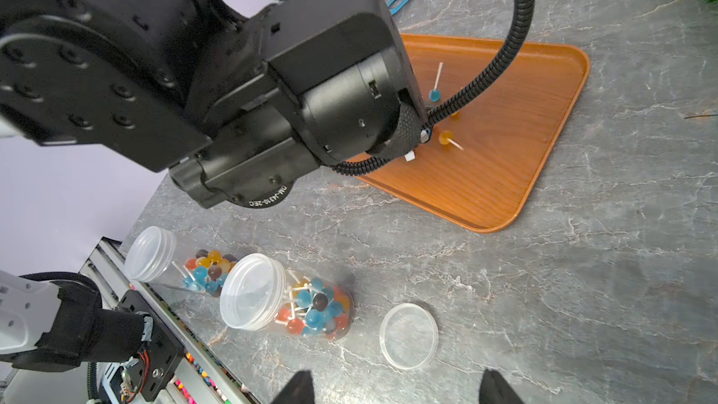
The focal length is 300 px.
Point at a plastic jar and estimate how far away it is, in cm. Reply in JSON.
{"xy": [272, 299], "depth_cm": 22.5}
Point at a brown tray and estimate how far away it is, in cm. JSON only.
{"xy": [472, 185], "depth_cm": 31.5}
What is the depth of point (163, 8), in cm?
10.8
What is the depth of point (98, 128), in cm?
11.1
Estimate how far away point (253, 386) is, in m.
0.338
